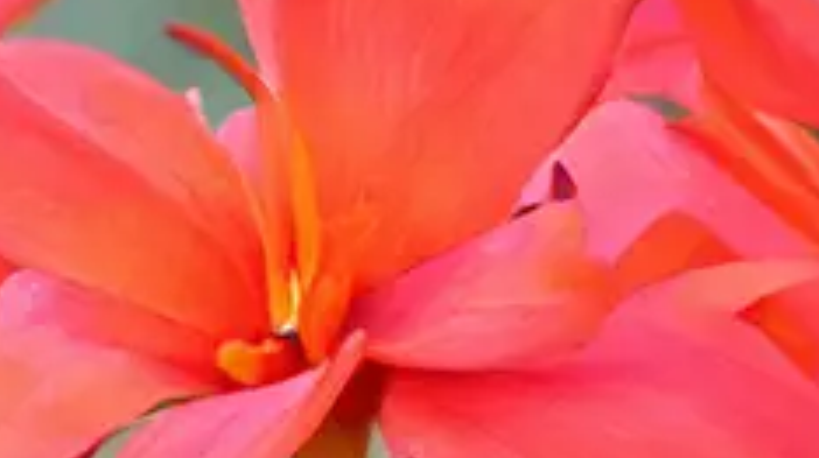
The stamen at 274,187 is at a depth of 200 mm.
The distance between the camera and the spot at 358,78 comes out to 195 mm.
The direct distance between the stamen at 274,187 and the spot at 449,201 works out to 8 mm.
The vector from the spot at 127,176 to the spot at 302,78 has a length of 8 mm.
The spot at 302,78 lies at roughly 196 mm from the camera.
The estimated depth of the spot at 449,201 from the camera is 195 mm.
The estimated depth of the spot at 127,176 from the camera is 197 mm.
